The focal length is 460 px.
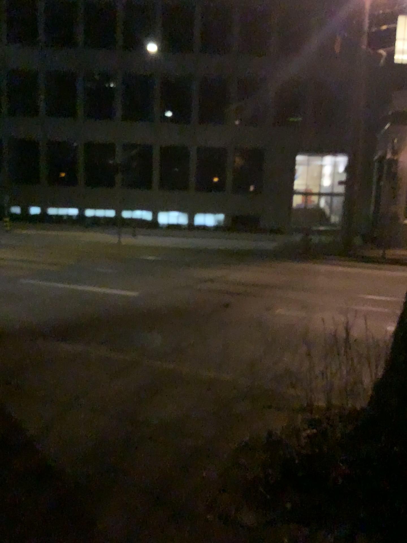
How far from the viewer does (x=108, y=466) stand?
2.54 m

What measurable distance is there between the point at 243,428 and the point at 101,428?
93 cm

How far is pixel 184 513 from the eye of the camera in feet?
7.13

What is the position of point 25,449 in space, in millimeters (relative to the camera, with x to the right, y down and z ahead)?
(-1041, 1081, 2684)

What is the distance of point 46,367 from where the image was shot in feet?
14.1

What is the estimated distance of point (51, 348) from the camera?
4.94 metres

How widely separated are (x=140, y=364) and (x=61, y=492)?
2.19 metres

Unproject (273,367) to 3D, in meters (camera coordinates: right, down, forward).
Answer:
(0.73, 1.04, 4.70)

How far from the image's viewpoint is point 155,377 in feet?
13.5

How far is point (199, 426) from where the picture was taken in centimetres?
306

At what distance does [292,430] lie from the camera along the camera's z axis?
9.22 feet

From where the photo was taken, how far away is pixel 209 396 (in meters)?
3.69

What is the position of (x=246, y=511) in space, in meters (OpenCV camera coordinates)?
(0.20, 1.16, 2.15)

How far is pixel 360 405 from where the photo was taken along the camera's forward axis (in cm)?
282
